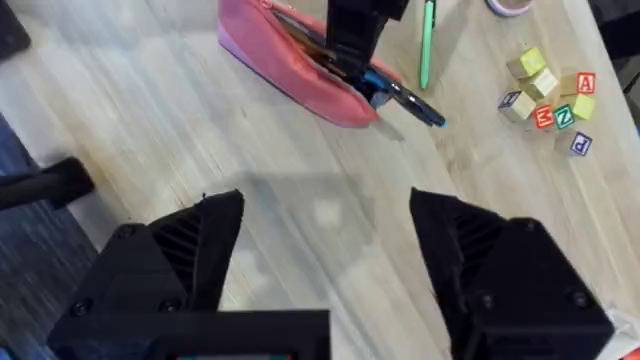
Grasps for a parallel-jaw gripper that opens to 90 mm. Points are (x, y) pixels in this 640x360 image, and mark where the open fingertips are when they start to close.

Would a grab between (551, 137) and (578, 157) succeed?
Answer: Yes

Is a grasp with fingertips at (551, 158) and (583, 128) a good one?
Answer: Yes

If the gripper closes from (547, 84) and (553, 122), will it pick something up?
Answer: No

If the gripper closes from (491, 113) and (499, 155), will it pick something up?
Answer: No

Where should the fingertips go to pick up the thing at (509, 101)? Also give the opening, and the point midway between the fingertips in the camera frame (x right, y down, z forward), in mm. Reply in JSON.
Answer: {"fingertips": [[542, 98], [550, 135]], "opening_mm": 58, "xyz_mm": [328, -85, 539]}

